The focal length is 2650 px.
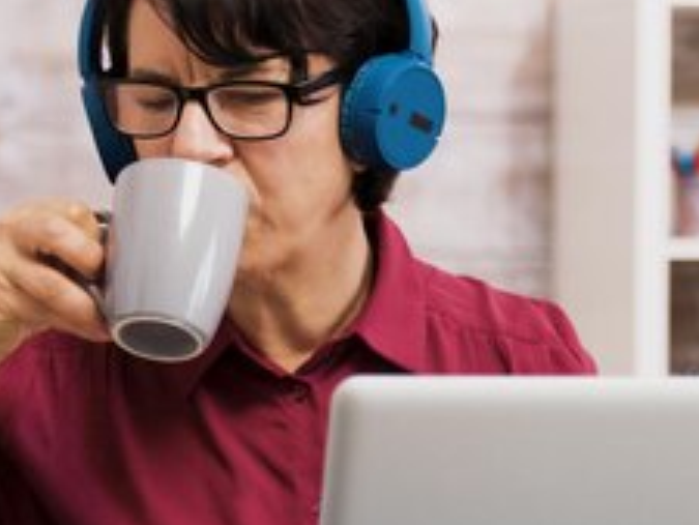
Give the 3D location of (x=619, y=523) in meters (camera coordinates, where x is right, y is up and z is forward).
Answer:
(0.13, -0.13, 1.29)

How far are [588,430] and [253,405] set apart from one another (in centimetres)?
56

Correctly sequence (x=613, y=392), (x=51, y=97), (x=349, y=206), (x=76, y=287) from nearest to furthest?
(x=613, y=392) < (x=76, y=287) < (x=349, y=206) < (x=51, y=97)

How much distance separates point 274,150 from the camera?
1.75 metres

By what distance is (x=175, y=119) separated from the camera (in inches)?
68.2

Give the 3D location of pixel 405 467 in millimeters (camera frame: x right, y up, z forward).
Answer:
(27, -98, 1261)

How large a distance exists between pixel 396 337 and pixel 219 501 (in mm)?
186

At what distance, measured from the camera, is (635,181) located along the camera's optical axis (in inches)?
133

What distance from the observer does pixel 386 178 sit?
184 cm

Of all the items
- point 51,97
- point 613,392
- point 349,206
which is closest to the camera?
point 613,392

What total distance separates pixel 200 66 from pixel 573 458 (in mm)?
554

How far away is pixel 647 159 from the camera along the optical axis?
11.1 ft

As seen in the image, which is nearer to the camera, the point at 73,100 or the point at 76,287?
the point at 76,287

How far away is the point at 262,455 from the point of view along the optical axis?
179 cm

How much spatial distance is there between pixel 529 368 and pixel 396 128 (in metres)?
0.26

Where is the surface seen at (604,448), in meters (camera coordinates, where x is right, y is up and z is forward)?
(0.12, -0.09, 1.28)

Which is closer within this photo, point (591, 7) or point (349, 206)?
point (349, 206)

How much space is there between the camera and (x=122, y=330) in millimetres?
1474

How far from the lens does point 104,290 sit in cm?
153

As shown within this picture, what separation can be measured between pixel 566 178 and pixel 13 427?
1.93 metres

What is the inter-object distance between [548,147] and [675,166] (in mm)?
199

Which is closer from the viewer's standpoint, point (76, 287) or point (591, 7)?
point (76, 287)

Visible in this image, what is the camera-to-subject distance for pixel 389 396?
125 cm
